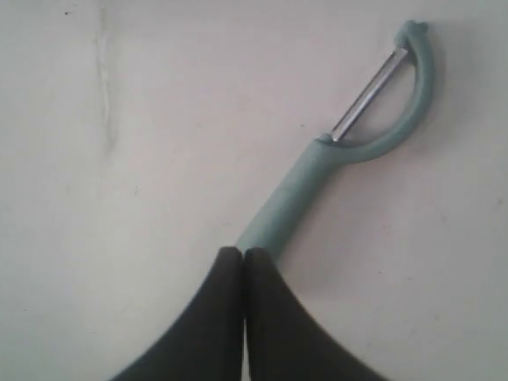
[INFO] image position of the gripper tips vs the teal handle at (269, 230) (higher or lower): Lower.
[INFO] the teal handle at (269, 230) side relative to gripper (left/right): Right.
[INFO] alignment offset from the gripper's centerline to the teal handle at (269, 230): Right 0.02 m, down 0.03 m.
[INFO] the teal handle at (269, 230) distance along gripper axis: 0.10 m.
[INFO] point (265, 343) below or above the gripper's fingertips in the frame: Below.
